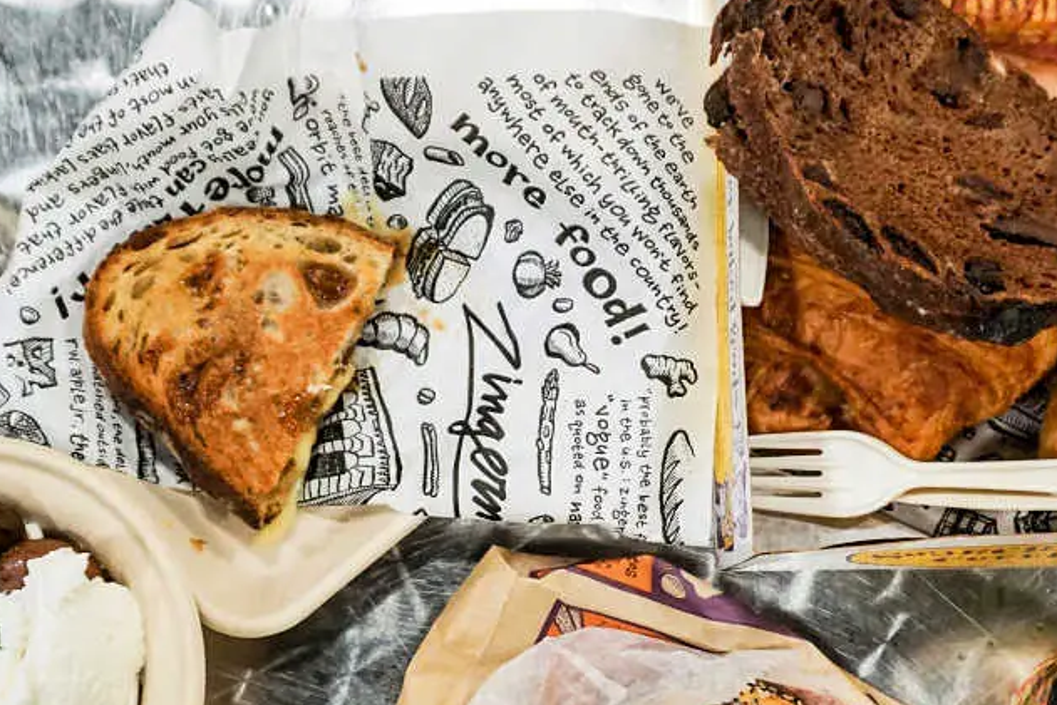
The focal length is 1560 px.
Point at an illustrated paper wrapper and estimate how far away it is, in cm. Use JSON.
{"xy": [483, 228], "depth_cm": 48.0}
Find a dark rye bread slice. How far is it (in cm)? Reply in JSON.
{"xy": [923, 154], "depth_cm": 43.5}
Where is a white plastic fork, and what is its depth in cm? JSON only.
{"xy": [892, 476], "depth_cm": 44.9}
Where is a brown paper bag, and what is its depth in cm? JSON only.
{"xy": [498, 640], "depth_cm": 49.0}
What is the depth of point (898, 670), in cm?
52.1
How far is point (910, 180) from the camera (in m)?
0.43
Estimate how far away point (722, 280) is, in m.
0.45
